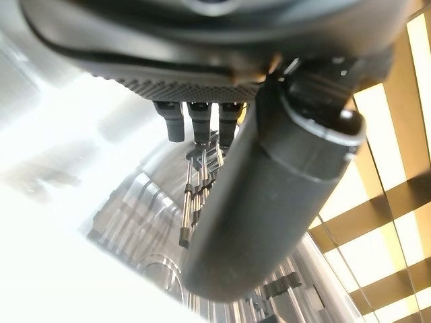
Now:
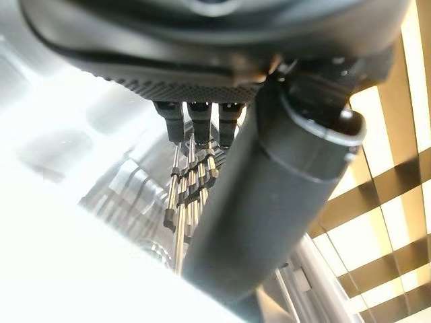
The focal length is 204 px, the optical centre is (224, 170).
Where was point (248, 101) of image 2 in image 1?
on the gripper
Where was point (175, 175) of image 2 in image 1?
[188, 192]
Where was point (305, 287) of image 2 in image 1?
[318, 306]
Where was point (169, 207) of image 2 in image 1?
[184, 226]
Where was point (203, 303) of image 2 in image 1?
out of view
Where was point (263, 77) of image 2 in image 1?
on the gripper
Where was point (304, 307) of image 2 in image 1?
out of view
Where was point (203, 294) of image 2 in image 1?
out of view
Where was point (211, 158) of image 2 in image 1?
hidden
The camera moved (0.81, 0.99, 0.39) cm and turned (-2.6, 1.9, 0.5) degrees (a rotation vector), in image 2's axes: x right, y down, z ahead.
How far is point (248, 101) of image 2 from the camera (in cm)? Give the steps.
Same point in image 1: it moves with the camera, so can't triangulate
Depth ≈ 8.1 cm
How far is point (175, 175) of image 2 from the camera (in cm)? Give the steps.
Same point in image 1: (188, 192)
Lens distortion: small
With the camera's turn undone = (188, 192) rotated by (2.6, -1.9, -0.5) degrees = (181, 183)
Parallax in y = 183 - 175 = 8 px, too small to triangulate
Depth ≈ 27.8 cm
